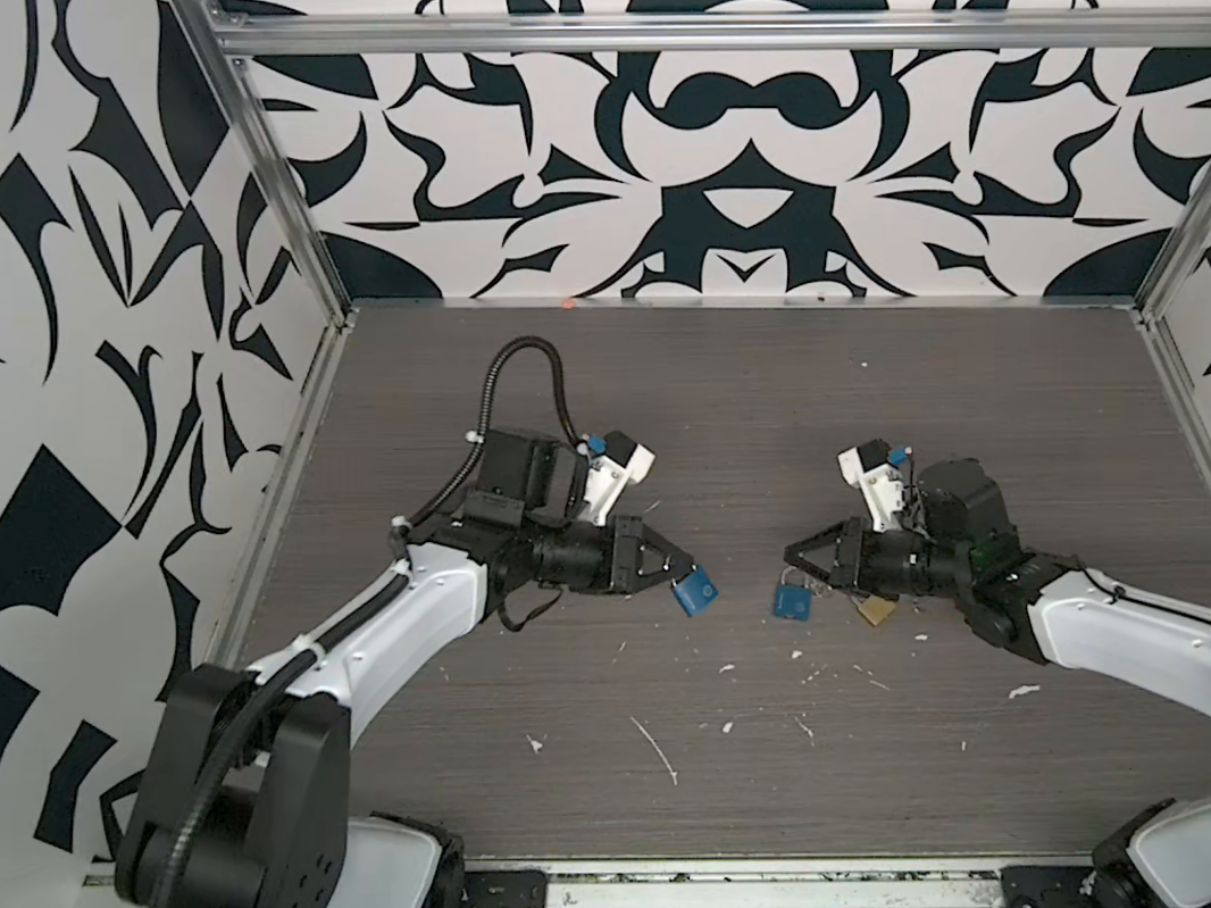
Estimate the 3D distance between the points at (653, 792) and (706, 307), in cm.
69.7
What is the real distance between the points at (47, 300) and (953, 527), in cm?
79.1
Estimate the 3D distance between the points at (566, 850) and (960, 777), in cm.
38.3
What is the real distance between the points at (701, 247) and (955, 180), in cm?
35.4
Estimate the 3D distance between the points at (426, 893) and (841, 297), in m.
0.923
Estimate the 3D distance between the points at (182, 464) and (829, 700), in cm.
73.7
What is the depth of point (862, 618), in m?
0.938
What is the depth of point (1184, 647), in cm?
53.0
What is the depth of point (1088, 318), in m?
1.269
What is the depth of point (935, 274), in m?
1.262
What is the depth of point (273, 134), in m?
1.060
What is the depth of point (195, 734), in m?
0.439
